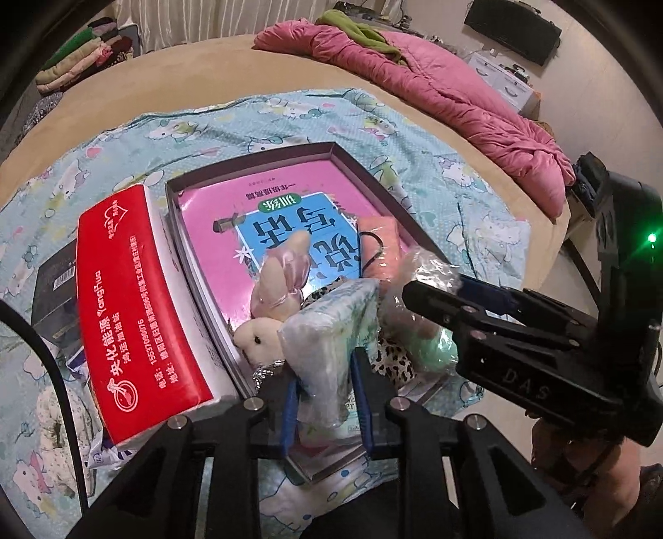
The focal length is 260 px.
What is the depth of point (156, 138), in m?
0.298
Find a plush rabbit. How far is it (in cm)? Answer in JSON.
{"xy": [277, 296], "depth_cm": 16.0}
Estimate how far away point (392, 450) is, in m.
0.061
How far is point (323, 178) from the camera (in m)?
0.304
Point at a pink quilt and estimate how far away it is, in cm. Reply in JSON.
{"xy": [440, 85], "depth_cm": 53.4}
